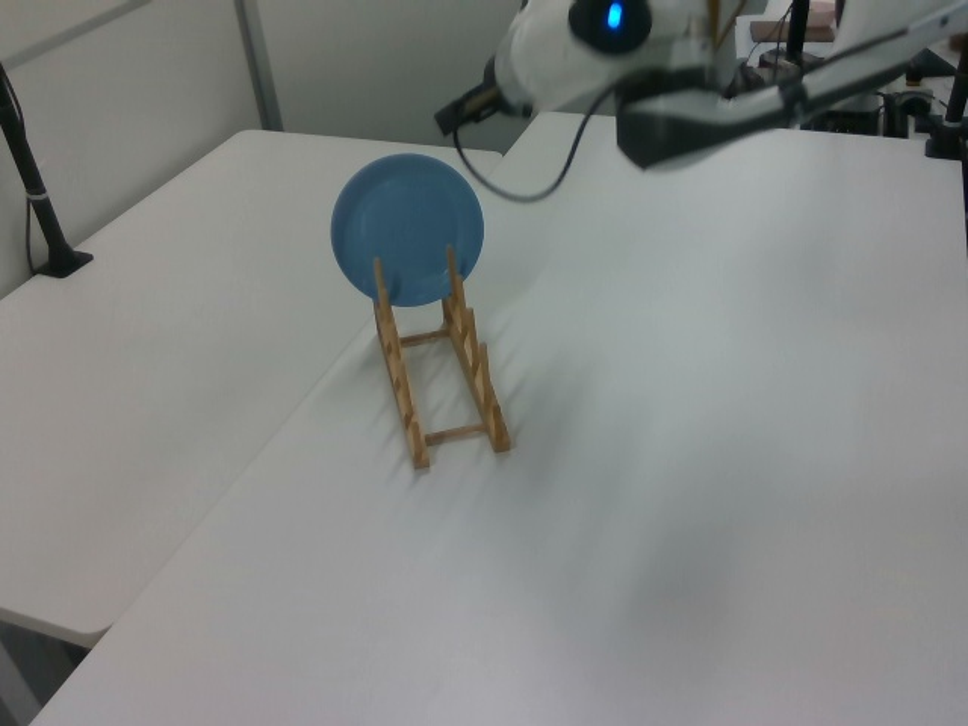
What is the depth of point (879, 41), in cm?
79.2
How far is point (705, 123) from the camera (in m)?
0.843
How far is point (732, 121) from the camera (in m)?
0.844
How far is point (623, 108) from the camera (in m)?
0.872
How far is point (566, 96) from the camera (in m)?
0.884
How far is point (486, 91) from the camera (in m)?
0.979
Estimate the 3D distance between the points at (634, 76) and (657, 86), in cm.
2.5
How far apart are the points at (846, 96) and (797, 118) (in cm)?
4.4
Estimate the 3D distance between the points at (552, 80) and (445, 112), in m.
0.201
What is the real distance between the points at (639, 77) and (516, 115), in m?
0.173
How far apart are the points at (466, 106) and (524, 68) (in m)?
0.133
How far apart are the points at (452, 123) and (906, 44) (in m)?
0.453
